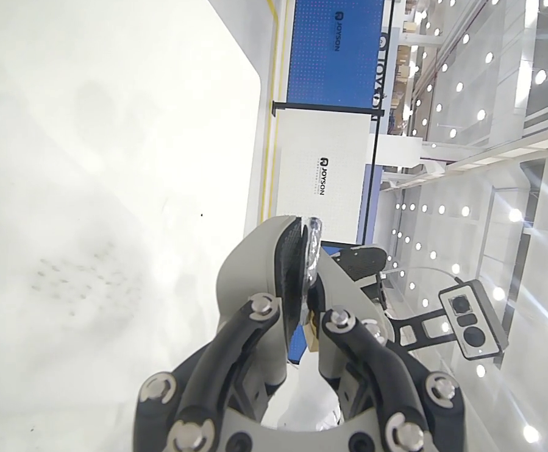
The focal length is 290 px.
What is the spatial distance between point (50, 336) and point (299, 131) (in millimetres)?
3161

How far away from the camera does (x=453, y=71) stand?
353.08 inches

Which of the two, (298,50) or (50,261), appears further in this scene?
(298,50)

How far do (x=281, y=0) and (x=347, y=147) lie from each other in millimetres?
1567

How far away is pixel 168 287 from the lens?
17.18 inches

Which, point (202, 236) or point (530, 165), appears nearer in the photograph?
point (202, 236)

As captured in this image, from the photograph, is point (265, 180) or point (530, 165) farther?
point (530, 165)

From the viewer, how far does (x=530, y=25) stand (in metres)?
6.114

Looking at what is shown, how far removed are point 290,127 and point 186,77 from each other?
9.626 feet

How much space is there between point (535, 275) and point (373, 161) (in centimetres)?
625.9

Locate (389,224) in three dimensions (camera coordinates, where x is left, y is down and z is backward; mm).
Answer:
(-4381, -71, -10700)

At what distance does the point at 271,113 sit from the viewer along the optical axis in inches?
123.42

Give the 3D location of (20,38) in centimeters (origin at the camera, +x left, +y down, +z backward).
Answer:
(17.5, -12.9, -21.1)

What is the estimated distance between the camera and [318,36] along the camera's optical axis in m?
2.975

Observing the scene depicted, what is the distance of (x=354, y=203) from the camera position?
3155mm

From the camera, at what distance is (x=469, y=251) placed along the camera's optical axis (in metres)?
8.157

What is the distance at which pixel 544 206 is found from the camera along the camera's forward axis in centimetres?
622.5

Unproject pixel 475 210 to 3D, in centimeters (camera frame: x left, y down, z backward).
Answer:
(-610.1, -50.0, -819.3)

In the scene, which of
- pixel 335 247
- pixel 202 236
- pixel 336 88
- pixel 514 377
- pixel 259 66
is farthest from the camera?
pixel 514 377

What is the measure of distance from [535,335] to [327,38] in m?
7.500

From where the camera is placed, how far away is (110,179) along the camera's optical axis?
1.012ft

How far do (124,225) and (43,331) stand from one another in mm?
124

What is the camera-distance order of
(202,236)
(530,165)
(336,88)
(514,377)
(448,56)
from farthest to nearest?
(448,56)
(530,165)
(514,377)
(336,88)
(202,236)
